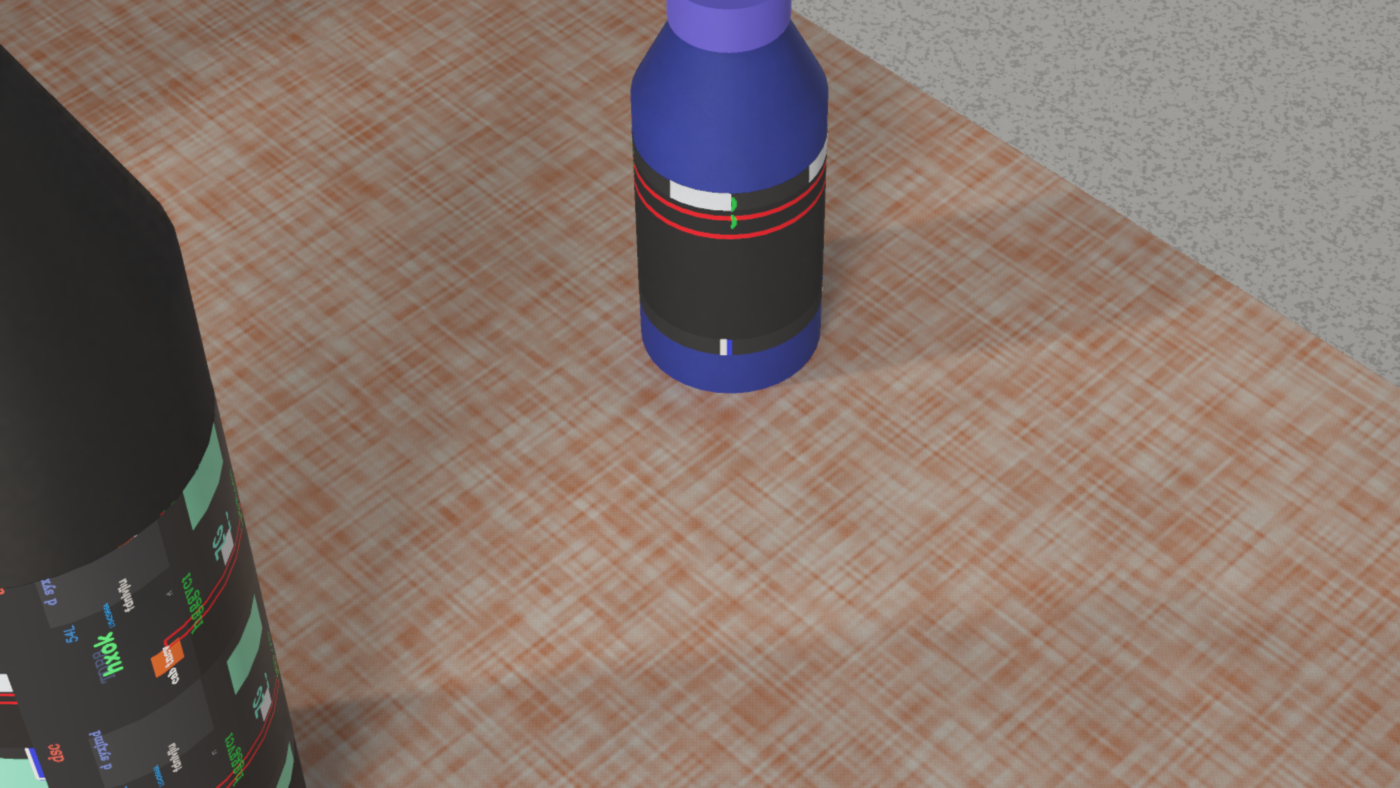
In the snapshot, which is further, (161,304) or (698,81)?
(698,81)

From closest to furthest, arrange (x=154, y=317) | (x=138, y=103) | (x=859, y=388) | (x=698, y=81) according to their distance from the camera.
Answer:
(x=154, y=317), (x=698, y=81), (x=859, y=388), (x=138, y=103)

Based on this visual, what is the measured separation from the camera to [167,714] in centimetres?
47.5

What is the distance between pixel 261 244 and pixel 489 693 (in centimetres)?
17.2

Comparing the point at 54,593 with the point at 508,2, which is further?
the point at 508,2

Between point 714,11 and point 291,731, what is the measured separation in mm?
191

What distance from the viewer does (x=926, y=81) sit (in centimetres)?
209.4

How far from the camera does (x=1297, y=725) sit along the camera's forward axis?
1.934 ft

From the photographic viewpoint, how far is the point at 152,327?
0.421m

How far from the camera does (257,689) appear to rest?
503 mm

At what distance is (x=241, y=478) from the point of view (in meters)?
0.646

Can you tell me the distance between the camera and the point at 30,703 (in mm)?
457

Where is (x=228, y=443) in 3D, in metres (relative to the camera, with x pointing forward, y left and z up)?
(0.654, 0.124, -0.013)

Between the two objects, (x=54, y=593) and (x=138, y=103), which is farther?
(x=138, y=103)

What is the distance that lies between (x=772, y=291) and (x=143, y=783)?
224 mm

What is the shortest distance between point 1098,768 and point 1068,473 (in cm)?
9.1

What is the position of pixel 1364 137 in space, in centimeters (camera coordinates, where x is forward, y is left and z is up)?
(203.9, -54.4, 21.0)

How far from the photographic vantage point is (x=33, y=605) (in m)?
0.437

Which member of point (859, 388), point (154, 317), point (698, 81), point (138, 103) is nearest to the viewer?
point (154, 317)

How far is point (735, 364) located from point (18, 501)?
0.269 m

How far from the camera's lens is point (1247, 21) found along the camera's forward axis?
2141 mm

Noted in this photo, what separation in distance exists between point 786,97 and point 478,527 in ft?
0.443

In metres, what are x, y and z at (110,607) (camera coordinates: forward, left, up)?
(0.446, 0.106, -0.038)
